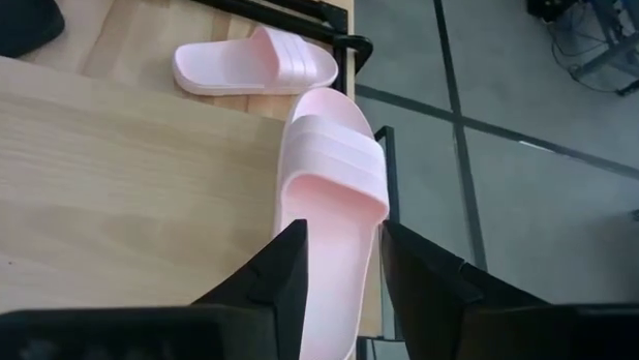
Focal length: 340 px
- Estimate the distance between the camera and point column 583, row 39. [inches]
= 106.3
- point column 122, row 183 or point column 520, row 159 nearer to camera
= point column 122, row 183
- What's the 3D distance point column 85, row 225 to point column 264, row 132 (inches)?
= 6.5
- Can you tell how far point column 264, row 132 is from the camera (inches)?
= 13.0
